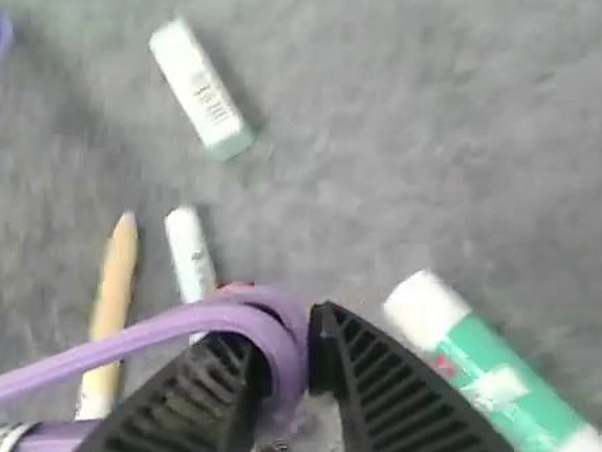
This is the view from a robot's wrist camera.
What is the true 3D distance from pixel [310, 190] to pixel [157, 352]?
Looks like 9 centimeters.
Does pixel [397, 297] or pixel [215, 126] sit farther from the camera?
Pixel [215, 126] is further away.
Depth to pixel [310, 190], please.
I'd estimate 24 centimeters.
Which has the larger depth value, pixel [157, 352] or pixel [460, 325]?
It would be pixel [157, 352].
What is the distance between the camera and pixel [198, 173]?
Roughly 26 centimeters from the viewpoint.
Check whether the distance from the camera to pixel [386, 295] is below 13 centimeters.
Nope
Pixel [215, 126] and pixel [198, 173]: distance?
Just about 2 centimeters.
